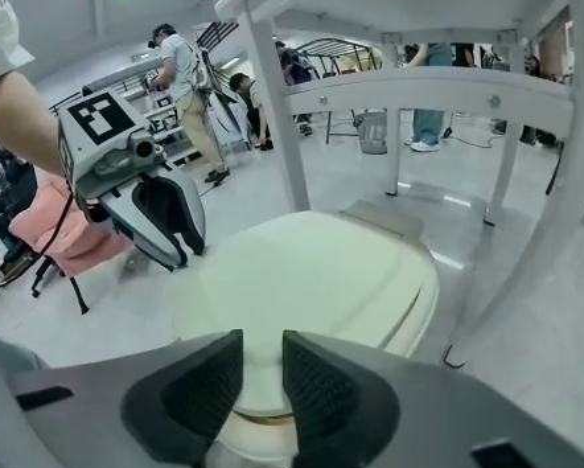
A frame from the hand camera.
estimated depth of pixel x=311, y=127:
300 cm
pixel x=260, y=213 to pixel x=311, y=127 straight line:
243 cm
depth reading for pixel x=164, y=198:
20 cm
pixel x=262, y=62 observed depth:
32 cm
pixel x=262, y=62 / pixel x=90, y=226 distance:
84 cm
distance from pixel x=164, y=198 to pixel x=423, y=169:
158 cm
